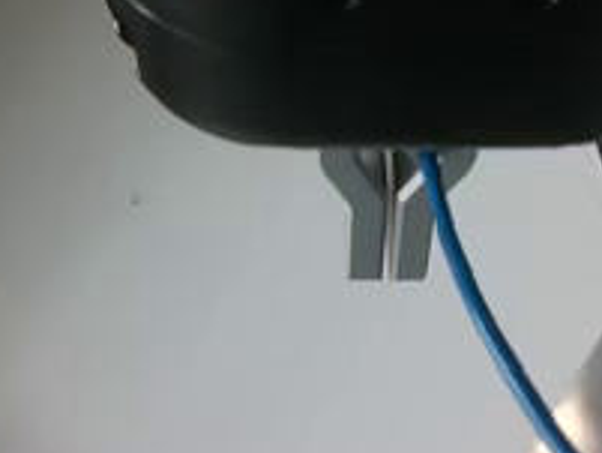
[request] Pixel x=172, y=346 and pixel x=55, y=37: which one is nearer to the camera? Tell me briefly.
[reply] Pixel x=172, y=346, by the look of it.
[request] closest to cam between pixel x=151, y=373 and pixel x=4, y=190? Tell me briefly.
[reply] pixel x=151, y=373
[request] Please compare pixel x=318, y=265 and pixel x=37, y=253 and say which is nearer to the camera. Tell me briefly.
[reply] Pixel x=318, y=265 is closer to the camera.
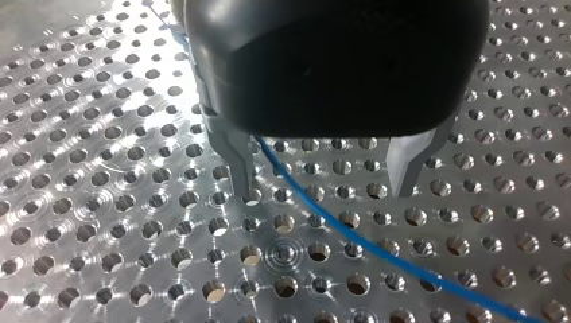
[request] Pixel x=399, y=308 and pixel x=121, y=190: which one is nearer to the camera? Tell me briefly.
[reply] Pixel x=399, y=308, by the look of it.
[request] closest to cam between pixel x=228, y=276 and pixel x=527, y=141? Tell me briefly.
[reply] pixel x=228, y=276
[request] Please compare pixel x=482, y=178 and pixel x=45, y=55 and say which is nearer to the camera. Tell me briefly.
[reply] Pixel x=482, y=178 is closer to the camera.
